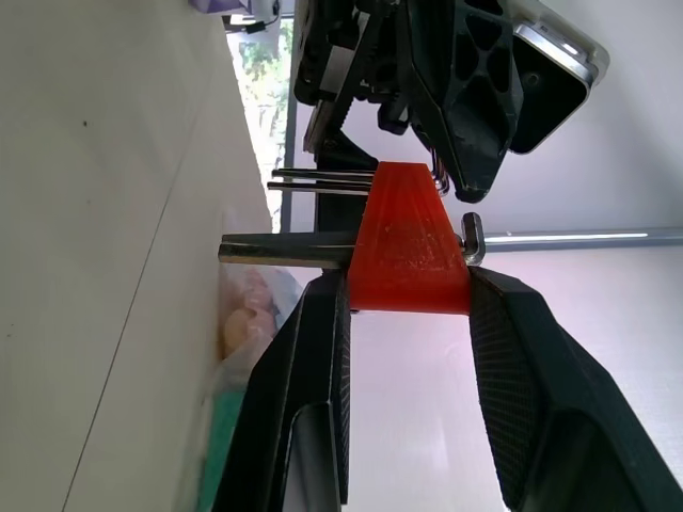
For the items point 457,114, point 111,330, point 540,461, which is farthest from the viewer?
point 111,330

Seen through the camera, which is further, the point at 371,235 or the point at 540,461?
the point at 371,235

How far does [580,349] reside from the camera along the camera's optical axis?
0.066 metres

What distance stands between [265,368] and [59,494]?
0.822 ft

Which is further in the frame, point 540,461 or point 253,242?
point 253,242

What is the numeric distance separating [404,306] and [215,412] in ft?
1.299

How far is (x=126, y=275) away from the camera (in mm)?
334

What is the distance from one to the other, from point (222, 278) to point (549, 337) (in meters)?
0.464

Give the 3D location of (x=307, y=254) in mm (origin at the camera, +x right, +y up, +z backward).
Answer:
(-8, 0, -114)

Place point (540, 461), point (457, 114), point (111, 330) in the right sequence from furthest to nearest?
point (111, 330), point (457, 114), point (540, 461)

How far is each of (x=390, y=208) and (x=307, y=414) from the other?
0.216ft

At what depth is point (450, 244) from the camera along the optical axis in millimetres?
103

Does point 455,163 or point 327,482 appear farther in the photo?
point 455,163

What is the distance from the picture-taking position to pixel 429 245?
0.338 feet

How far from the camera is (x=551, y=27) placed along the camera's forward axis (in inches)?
5.04

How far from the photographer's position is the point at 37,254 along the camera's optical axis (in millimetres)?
236

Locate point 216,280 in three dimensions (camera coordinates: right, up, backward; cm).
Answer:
(-14.5, -3.0, -51.1)

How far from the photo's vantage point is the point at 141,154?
1.240ft

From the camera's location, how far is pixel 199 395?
17.87 inches

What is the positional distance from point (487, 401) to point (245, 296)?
1.436 ft

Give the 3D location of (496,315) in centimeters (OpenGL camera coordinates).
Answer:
(3.0, -1.1, -7.7)

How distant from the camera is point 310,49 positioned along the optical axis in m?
0.138

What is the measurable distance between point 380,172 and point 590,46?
7.5cm
